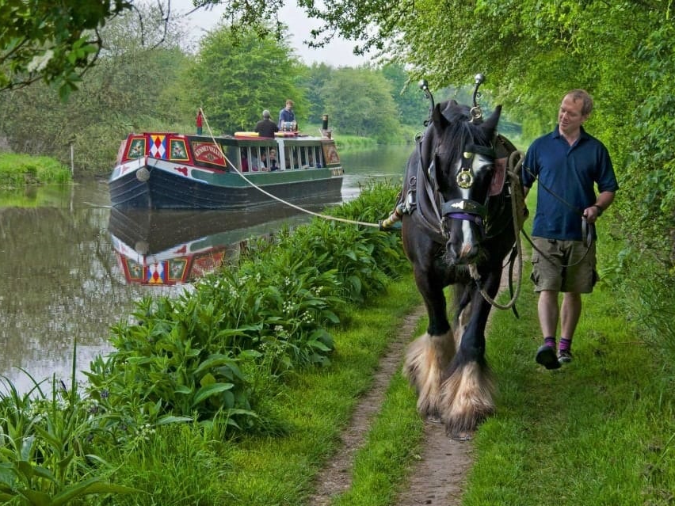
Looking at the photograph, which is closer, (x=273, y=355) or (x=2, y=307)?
(x=273, y=355)

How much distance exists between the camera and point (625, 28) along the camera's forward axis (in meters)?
6.95

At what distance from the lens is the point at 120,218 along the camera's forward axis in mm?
21720

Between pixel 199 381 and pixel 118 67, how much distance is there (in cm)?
3502

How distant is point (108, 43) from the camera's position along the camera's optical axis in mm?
36967

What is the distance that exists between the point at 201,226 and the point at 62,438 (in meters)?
17.3

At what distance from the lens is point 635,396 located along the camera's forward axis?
16.4 ft

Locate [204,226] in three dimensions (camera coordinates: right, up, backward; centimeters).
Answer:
(-366, 72, -2087)

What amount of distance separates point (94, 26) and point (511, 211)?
151 inches

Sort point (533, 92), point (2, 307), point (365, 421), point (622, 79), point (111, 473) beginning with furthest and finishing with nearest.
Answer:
point (533, 92), point (2, 307), point (622, 79), point (365, 421), point (111, 473)

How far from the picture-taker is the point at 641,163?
563cm

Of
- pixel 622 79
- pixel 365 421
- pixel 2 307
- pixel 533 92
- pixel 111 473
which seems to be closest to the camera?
pixel 111 473

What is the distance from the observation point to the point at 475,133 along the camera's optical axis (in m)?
4.74

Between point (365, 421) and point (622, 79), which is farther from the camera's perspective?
point (622, 79)

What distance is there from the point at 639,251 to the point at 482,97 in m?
23.0

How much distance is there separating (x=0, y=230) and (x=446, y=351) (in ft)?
49.5

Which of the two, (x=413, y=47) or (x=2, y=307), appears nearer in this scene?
(x=2, y=307)

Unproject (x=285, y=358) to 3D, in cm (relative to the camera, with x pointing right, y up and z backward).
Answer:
(-40, -82, -587)

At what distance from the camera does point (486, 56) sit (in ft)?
41.4

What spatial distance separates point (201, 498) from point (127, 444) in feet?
1.77

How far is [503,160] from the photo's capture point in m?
4.83

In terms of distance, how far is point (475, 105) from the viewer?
222 inches

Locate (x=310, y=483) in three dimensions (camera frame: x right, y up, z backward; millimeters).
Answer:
(-155, -1304, -4274)
